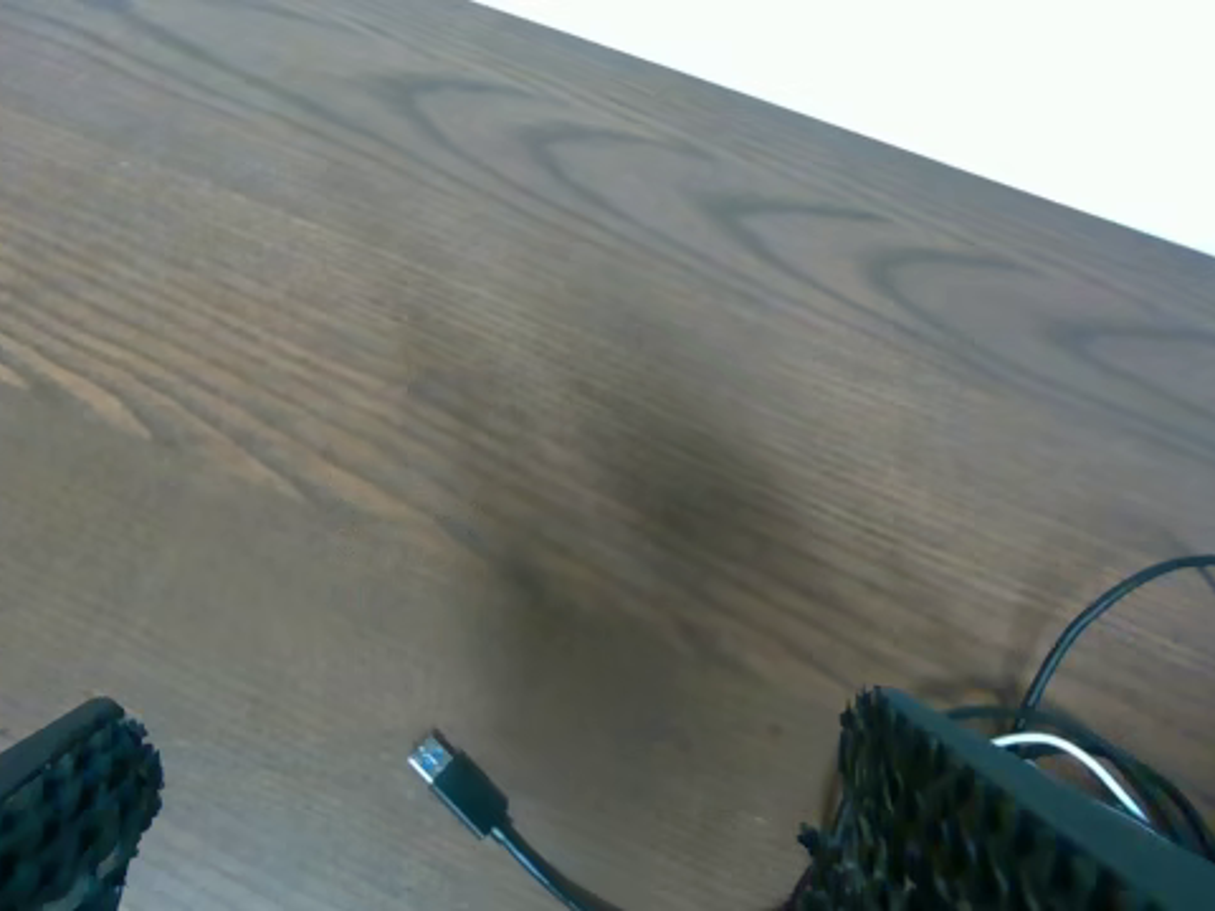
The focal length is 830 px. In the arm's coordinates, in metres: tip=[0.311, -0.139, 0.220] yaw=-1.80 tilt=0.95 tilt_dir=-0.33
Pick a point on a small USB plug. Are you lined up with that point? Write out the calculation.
Small USB plug: at (441, 762)
Going straight down, the gripper lands at: (400, 846)
Offset right in the image ≈ 0.013 m
Offset up in the image ≈ 0.029 m
Image right, in the arm's axes = (cos(yaw), sin(yaw)) = (cos(-1.80), sin(-1.80)) = (-0.227, -0.974)
Image up, in the arm's axes = (-sin(yaw), cos(yaw)) = (0.974, -0.227)
Move = offset right · image right + offset up · image up = 0.013 · (-0.227, -0.974) + 0.029 · (0.974, -0.227) = (0.025, -0.019) m
Target = tip + move = (0.311, -0.139) + (0.025, -0.019) = (0.336, -0.158) m
Distance to move = √(0.025² + (-0.019)²) = 0.031 m
Lined up (within 0.02 m)? 0.031 ≥ 0.02, so no
